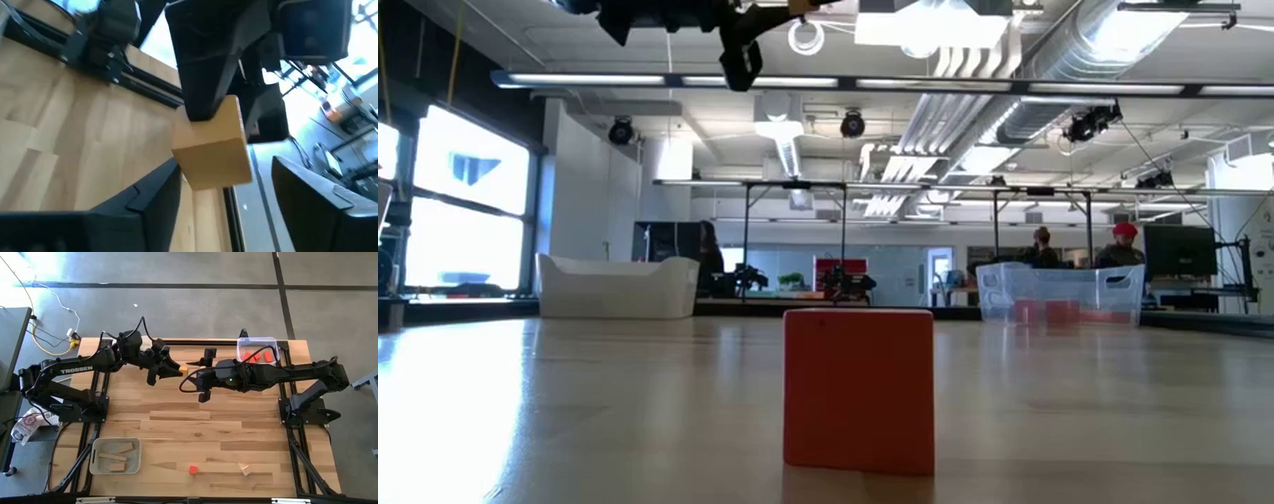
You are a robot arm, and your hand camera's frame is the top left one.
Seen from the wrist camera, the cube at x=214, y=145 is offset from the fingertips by 0.3 inches to the left.
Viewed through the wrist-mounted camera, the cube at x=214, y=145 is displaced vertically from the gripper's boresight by 0.6 inches up.
